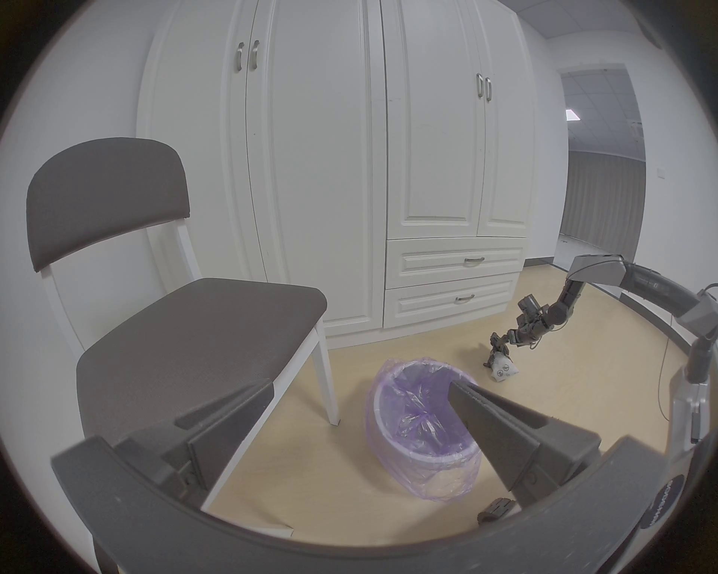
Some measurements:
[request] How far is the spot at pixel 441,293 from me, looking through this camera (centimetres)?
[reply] 77.7
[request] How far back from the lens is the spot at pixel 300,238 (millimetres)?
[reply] 561
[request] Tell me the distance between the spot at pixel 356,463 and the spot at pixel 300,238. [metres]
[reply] 0.652
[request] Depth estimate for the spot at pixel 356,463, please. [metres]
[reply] 0.392
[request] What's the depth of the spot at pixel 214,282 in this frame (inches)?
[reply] 14.5
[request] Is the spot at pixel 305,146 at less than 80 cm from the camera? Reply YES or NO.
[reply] YES
